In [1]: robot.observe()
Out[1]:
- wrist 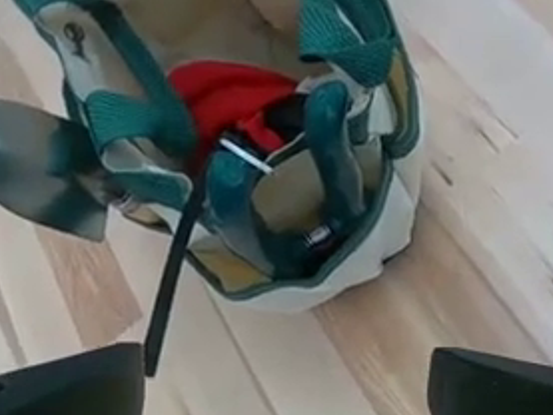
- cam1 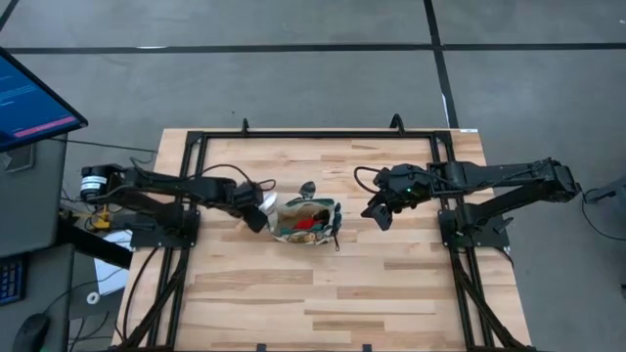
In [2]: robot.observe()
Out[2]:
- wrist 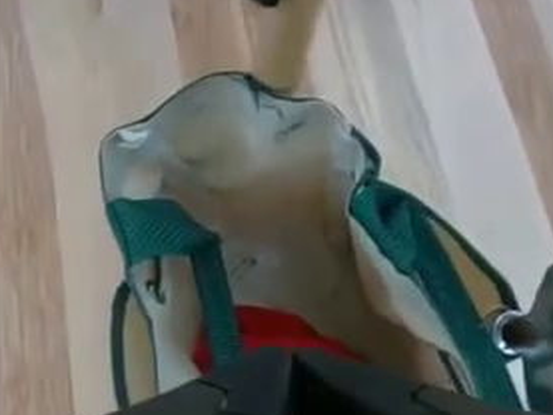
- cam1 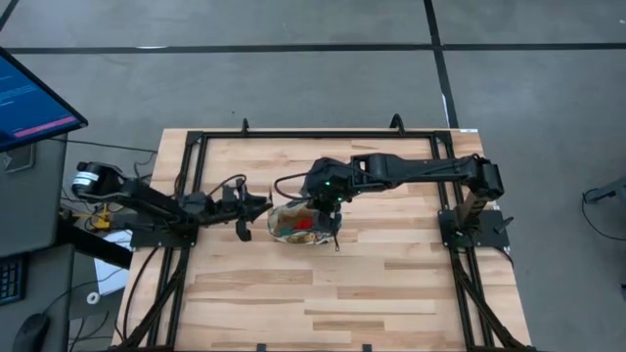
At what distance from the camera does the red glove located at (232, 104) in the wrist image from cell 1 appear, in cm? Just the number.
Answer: 30.3
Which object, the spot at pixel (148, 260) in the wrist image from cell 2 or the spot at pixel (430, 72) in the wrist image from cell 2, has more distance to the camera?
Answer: spot at pixel (430, 72) in the wrist image from cell 2
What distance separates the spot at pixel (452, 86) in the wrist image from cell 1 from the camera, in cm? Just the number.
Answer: 34.4
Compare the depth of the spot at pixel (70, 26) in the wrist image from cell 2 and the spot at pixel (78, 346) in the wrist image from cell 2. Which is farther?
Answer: spot at pixel (70, 26) in the wrist image from cell 2
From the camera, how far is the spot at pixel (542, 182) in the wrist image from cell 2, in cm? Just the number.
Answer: 34.6
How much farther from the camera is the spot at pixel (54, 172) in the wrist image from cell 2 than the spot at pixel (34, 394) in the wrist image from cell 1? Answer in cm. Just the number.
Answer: 31.0
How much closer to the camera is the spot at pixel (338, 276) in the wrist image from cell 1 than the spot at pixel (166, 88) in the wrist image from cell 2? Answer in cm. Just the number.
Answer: 14.8
